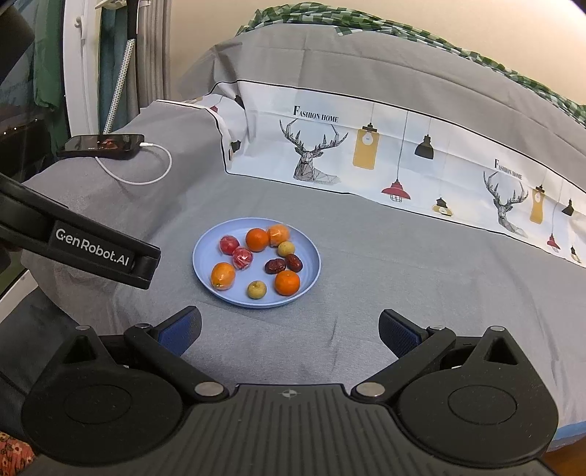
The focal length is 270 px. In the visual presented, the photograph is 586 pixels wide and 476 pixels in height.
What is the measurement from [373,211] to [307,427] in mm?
591

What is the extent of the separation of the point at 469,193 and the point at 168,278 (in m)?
0.775

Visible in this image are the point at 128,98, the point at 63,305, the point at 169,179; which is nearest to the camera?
the point at 63,305

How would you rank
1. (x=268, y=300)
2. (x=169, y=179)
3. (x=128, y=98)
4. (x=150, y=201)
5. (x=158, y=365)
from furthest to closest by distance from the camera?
(x=128, y=98), (x=169, y=179), (x=150, y=201), (x=268, y=300), (x=158, y=365)

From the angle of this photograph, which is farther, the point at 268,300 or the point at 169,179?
the point at 169,179

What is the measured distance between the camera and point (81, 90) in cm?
71.4

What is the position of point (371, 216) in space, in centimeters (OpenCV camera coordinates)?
(17.6, -6.4, 58.3)

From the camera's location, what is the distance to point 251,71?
659 mm

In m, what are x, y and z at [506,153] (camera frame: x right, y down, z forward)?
(0.637, -0.271, 0.591)

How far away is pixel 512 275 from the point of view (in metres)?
0.465

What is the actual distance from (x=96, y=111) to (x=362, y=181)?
1016 mm

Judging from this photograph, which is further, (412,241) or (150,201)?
(412,241)

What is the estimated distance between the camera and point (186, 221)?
50.0cm

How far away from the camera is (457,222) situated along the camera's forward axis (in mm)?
606

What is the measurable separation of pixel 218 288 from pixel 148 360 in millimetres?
309

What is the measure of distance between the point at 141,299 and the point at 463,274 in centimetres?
56.8

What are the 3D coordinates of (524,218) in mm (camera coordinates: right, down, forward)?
(725, -84, 619)

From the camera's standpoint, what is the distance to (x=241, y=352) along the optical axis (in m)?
0.311

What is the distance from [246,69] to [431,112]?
0.530 meters

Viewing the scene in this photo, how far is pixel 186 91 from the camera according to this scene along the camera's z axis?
759mm

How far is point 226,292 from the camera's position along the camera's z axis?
377mm

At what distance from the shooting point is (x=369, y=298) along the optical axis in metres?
0.399

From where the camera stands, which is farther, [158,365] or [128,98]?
[128,98]
